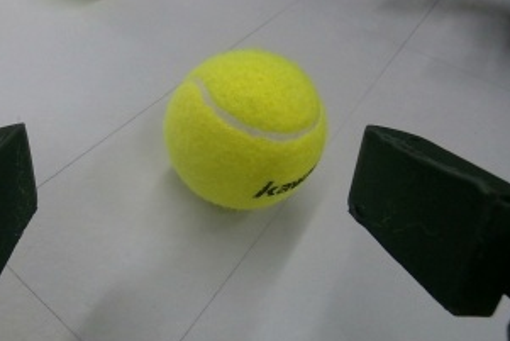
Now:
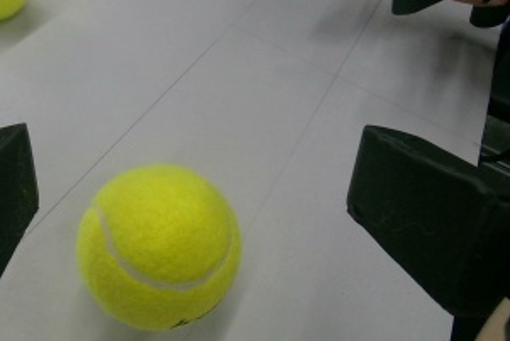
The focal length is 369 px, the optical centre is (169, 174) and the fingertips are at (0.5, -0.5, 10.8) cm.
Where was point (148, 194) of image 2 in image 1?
[244, 57]
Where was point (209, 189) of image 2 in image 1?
[299, 67]
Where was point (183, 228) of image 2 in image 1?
[280, 82]
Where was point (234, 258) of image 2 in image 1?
[322, 131]
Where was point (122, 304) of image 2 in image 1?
[216, 153]
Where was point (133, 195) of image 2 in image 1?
[230, 60]
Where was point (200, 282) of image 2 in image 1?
[293, 137]
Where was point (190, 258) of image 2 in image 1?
[286, 109]
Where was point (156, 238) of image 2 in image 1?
[254, 87]
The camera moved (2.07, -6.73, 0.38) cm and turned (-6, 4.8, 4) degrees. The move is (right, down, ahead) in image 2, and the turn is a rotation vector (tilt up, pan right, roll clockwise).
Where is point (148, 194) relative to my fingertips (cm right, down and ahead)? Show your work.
Match in image 1: (244, 57)
Lens distortion: small
Without the rotation = (244, 57) rotated by (6, -4.8, -4) degrees = (205, 11)
Disparity in y = 11 - 194 = -183 px
Pixels from centre = 11 - 174 = -163 px
Depth = (focal length × move down - pixels from centre × move ahead) / disparity = (369 × (-6.73) - (-163) × 0.38) / (-183) = (-2483.37 - (-61.94)) / (-183) = -2421.43 / (-183) = 13.2 cm
Right of the camera = (x - centre x) × depth / focal length = (148 - 169) × 13.2 / 369 = -0.8 cm
Down from the camera = (y - centre y) × depth / focal length = (194 - 174) × 13.2 / 369 = 0.7 cm
Offset = (right, down, depth) - fingertips = (-0.8, 0.7, 13.2) - (0.5, -0.5, 10.8) = (-1.3, 1.2, 2.4) cm
Between the fingers? no
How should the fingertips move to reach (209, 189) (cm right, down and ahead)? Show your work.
Match in image 1: (299, 67)
Lens distortion: small
Without the rotation = (299, 67) rotated by (6, -4.8, -4) degrees = (260, 19)
Disparity in y = 19 - 189 = -170 px
Pixels from centre = 19 - 174 = -155 px
Depth = (focal length × move down - pixels from centre × move ahead) / disparity = (369 × (-6.73) - (-155) × 0.38) / (-170) = (-2483.37 - (-58.9)) / (-170) = -2424.47 / (-170) = 14.3 cm
Right of the camera = (x - centre x) × depth / focal length = (209 - 169) × 14.3 / 369 = 1.6 cm
Down from the camera = (y - centre y) × depth / focal length = (189 - 174) × 14.3 / 369 = 0.6 cm
Offset = (right, down, depth) - fingertips = (1.6, 0.6, 14.3) - (0.5, -0.5, 10.8) = (1.1, 1.1, 3.5) cm
Between the fingers? no
